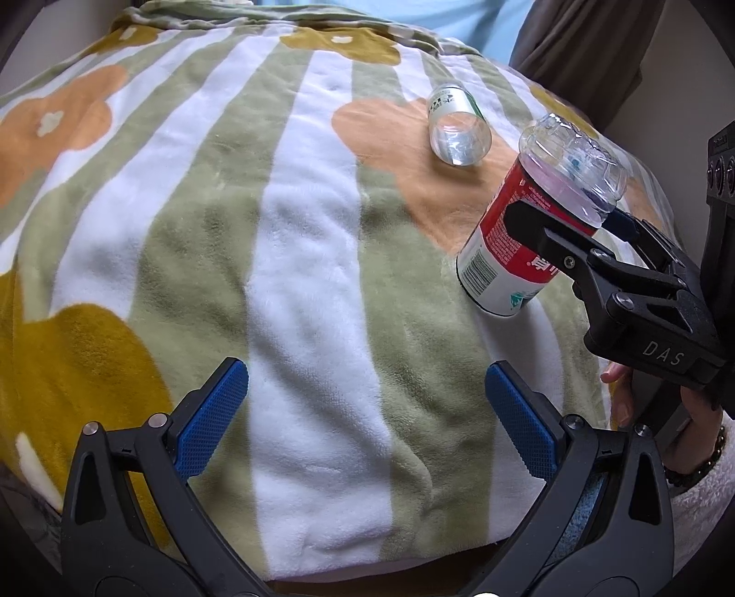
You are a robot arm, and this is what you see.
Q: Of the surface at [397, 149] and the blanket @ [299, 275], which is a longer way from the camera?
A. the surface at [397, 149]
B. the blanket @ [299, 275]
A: A
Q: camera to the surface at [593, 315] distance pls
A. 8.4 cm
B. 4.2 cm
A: A
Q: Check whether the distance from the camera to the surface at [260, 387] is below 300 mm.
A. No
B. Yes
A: B
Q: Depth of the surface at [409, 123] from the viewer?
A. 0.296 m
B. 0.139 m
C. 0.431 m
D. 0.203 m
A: A
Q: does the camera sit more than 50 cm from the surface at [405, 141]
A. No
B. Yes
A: A
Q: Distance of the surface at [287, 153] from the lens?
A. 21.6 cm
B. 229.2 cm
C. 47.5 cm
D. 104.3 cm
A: A
